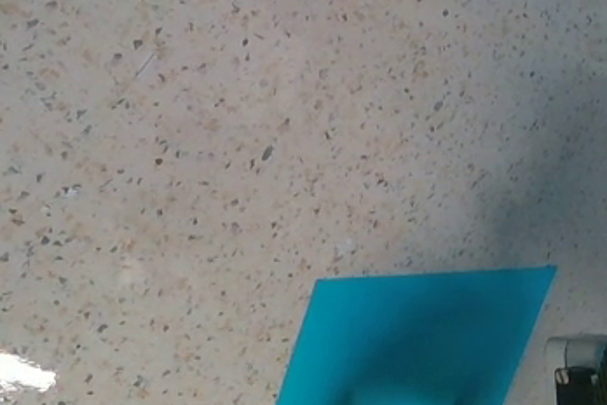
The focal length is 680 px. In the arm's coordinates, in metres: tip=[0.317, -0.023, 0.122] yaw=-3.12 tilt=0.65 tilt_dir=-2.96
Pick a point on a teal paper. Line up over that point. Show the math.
Teal paper: pixel (395, 350)
Going straight down, the gripper lands at: (16, 114)
Offset right in the picture ~ 0.153 m
Offset up in the picture ~ -0.155 m
Picture right, in the arm's axes = (cos(yaw), sin(yaw)) = (cos(-3.12), sin(-3.12)) = (-1.000, -0.022)
Picture up, in the arm's axes = (-sin(yaw), cos(yaw)) = (0.022, -1.000)
Move = offset right * picture right + offset up * picture up = 0.153 * (-1.000, -0.022) + (-0.155) * (0.022, -1.000) = (-0.156, 0.152) m
Target = tip + move = (0.317, -0.023) + (-0.156, 0.152) = (0.161, 0.129) m
Distance to move = sqrt((-0.156)**2 + 0.152**2) = 0.218 m
Lined up before the move (within 0.02 m)? 0.218 >= 0.02, so no
